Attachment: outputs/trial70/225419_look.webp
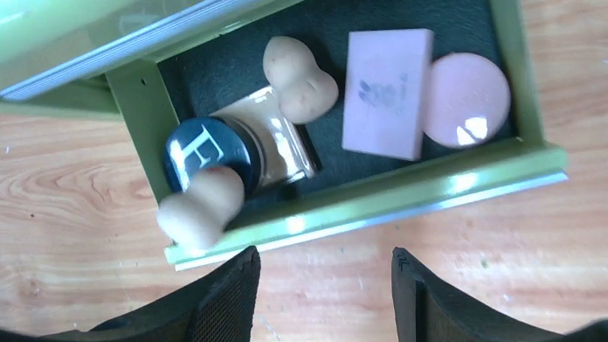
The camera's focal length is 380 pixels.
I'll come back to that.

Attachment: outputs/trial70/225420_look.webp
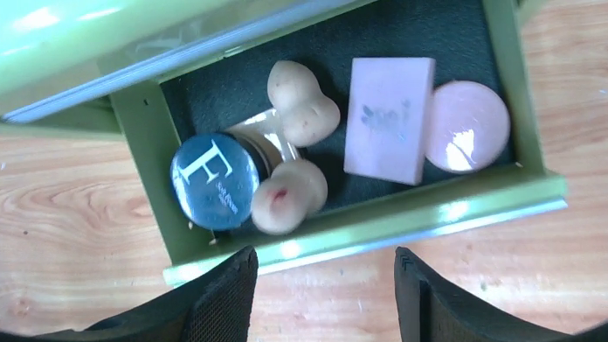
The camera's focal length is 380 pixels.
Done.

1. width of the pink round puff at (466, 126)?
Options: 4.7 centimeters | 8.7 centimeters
4.7 centimeters
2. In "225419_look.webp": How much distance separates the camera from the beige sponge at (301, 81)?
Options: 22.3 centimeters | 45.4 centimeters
22.3 centimeters
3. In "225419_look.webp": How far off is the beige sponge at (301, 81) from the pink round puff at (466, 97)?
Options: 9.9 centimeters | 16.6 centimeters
9.9 centimeters
